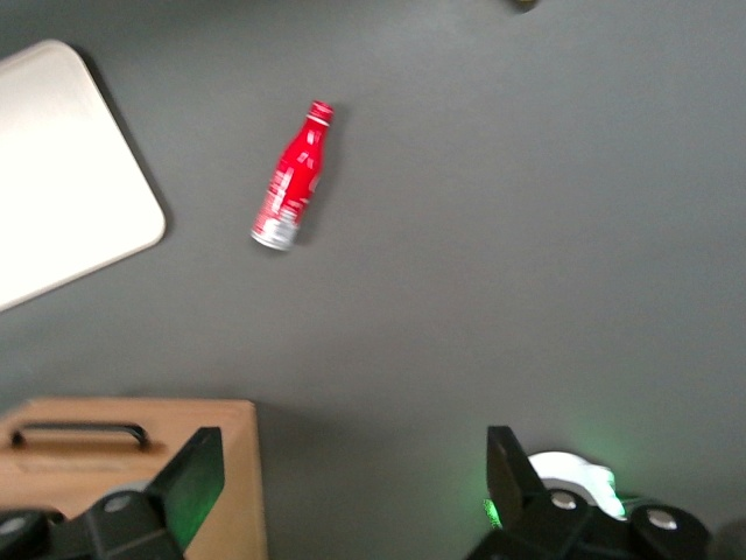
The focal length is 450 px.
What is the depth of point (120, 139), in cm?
58.3
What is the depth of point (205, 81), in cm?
56.8
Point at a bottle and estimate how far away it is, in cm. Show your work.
Location: (291, 187)
Edge pixels: (268, 246), (324, 103)
Size in pixels = sqrt((324 - 268)^2 + (246 - 103)^2) = 154 px
Real size: about 19.4 cm
Depth = focal length * real size / size in pixels = 450 * 19.4 / 154 = 56.7 cm
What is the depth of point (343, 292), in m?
0.64
